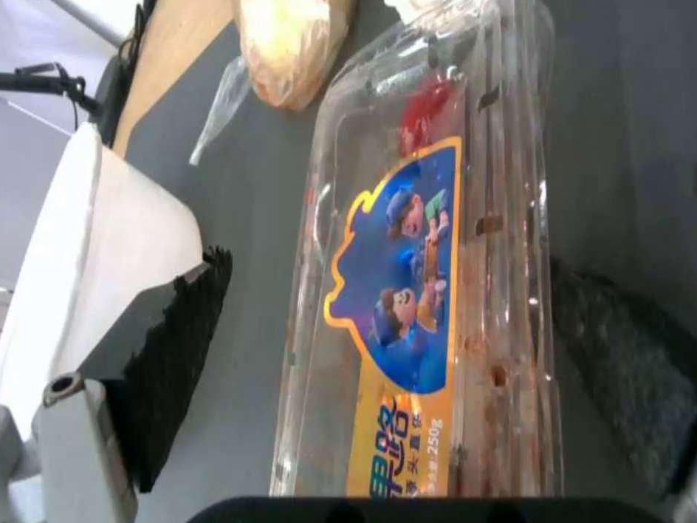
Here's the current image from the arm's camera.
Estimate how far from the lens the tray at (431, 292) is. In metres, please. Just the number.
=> 0.116
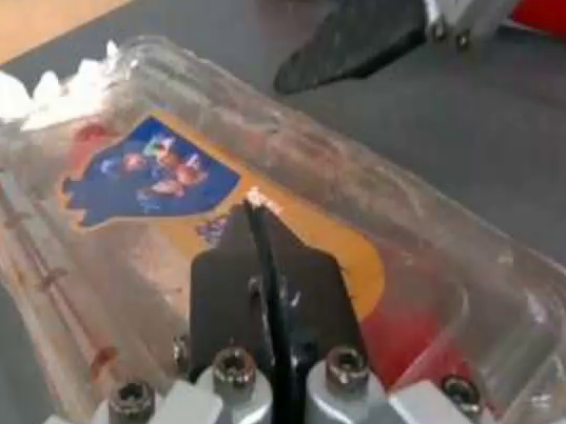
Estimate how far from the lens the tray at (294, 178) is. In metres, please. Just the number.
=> 0.232
